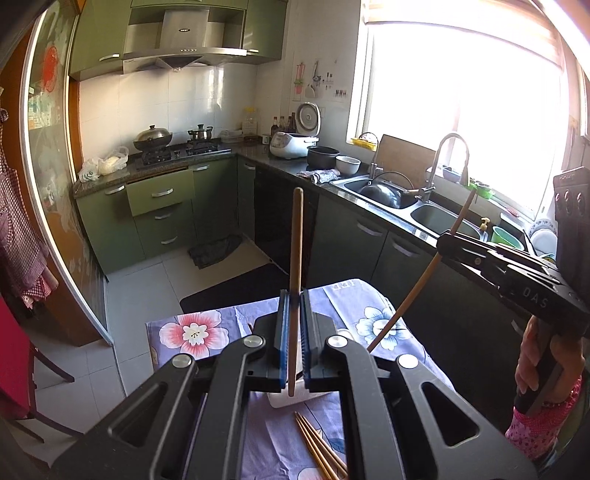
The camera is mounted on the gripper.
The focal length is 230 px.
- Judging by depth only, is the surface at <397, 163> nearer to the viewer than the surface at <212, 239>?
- Yes
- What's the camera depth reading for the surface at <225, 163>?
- 5.2ft
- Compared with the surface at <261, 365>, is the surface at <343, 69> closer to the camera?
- No
